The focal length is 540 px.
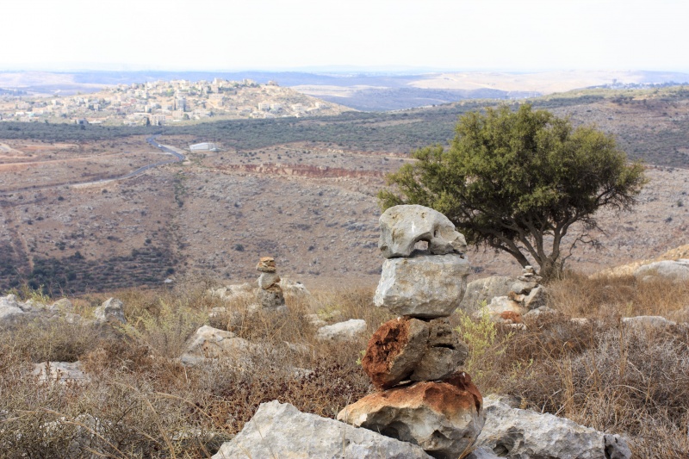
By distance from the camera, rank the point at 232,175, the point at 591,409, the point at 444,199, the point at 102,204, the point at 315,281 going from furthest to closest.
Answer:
the point at 232,175 > the point at 102,204 > the point at 315,281 > the point at 444,199 > the point at 591,409

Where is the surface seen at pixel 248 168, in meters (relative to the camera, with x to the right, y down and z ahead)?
(-8.96, -5.70, 50.09)

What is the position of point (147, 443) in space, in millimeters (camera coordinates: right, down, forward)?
(-1296, 1413, 3537)

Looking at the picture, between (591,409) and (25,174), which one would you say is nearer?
(591,409)

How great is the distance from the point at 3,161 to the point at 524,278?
51.5 meters

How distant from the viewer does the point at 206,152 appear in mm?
61625

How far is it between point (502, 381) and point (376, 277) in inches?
887

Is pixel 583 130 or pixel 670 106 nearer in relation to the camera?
pixel 583 130

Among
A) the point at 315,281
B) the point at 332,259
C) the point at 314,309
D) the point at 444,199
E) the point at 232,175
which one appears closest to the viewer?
the point at 314,309

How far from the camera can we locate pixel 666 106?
66500 millimetres

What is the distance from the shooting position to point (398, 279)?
340 centimetres

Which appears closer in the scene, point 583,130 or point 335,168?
point 583,130

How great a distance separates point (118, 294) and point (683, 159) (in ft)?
152

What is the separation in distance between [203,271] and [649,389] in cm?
2674

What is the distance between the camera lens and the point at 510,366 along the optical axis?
5.79m

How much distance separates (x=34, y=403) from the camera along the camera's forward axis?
3.91 m

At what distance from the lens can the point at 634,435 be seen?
13.7 feet

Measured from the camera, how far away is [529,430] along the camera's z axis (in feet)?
11.3

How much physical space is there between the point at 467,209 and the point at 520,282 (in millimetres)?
4804

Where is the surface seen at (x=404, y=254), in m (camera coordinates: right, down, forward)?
(0.39, 0.16, 3.46)

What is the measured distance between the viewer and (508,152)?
531 inches

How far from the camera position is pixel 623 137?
53.8 meters

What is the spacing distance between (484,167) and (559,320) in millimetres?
6776
